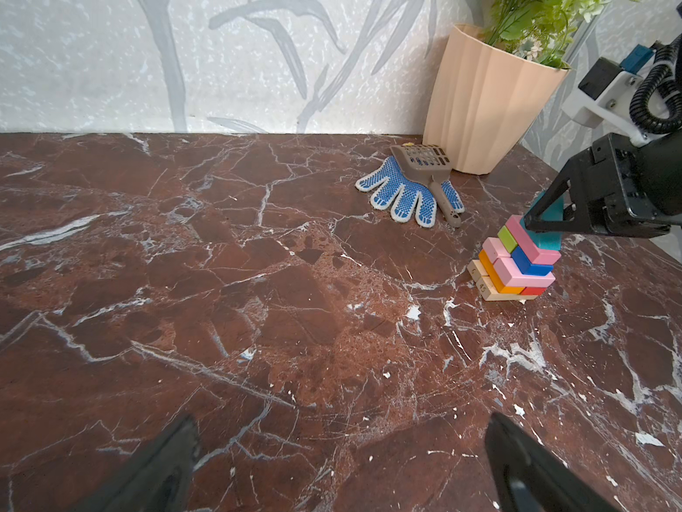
Input: left shift needed to align gripper with the top pink block at (539, 256)? Return a boolean.
Output: false
Input: What's the fingertip-to-target distance if the target is the blue dotted glove at (410, 195)? A rough figure will do. Tell me briefly.
Output: My estimate: 0.41 meters.
Input: What is the forward (approach-axis) distance from the jaw tips to the top pink block at (539, 256)? A rough figure will do. Tell me briefly.
Output: Approximately 0.22 meters.
